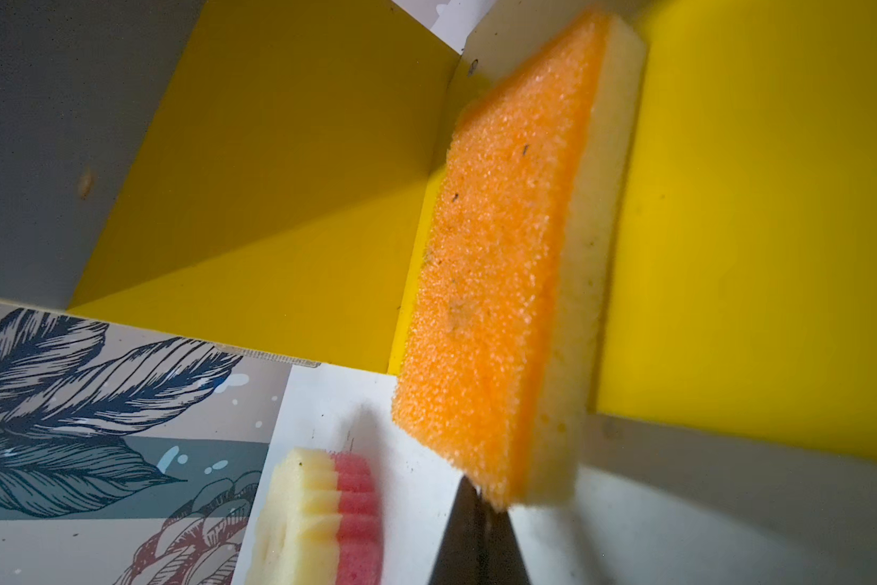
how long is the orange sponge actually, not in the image It comes to about 0.114 metres.
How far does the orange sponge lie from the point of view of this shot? 0.086 metres from the camera.
